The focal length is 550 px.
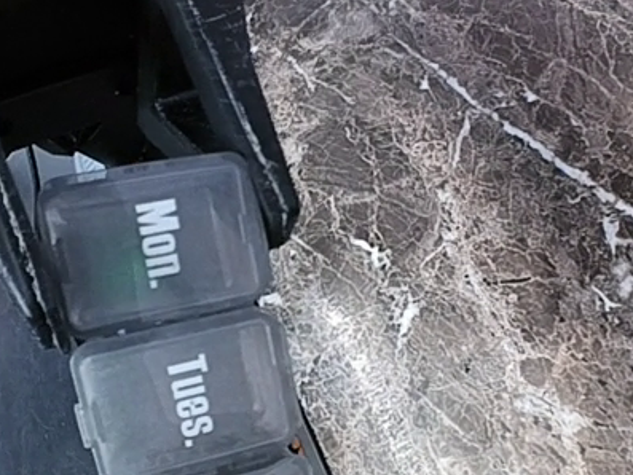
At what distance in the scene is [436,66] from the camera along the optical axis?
347 mm

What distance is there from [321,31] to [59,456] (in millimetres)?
413

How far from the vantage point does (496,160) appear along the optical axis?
0.307 metres

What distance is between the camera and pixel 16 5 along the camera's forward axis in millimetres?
103

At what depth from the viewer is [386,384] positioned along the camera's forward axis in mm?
296

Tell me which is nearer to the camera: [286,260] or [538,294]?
[538,294]

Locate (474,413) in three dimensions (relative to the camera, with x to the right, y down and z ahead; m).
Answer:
(0.084, 0.090, 0.267)

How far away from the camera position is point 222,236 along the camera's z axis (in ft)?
0.314

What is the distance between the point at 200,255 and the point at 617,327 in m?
0.233

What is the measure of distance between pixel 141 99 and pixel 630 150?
0.834 ft

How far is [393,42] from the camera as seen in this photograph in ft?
1.216

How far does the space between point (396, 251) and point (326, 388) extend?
9.1 cm

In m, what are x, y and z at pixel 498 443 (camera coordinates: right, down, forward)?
(0.095, 0.103, 0.256)

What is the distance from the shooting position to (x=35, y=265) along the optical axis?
7.6 cm

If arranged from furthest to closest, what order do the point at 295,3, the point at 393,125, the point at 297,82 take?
the point at 295,3 → the point at 297,82 → the point at 393,125

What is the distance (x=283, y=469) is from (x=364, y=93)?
0.310 metres

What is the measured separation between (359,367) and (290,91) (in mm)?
212

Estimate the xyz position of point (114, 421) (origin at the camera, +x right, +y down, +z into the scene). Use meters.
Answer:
(-0.035, 0.032, 0.086)

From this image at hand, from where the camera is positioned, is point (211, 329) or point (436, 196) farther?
point (436, 196)

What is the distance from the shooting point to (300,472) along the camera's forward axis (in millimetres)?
98

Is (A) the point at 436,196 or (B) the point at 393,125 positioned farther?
(B) the point at 393,125

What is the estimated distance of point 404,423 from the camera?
283 millimetres

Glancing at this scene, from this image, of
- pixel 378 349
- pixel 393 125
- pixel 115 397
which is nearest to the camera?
pixel 115 397
